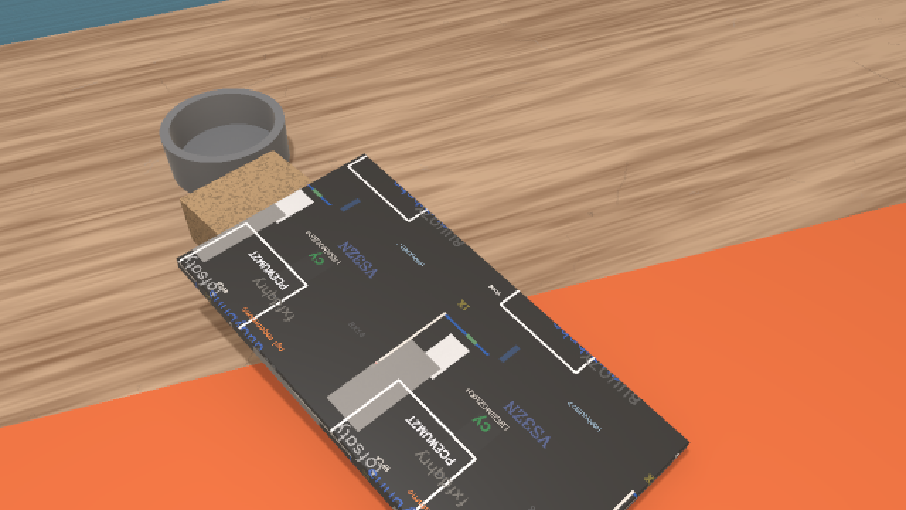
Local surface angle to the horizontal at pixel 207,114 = 88°
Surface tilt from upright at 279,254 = 82°
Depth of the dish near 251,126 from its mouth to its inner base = 1.8 cm
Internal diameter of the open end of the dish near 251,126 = 4.8 cm
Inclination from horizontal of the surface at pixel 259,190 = 0°
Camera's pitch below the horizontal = 46°
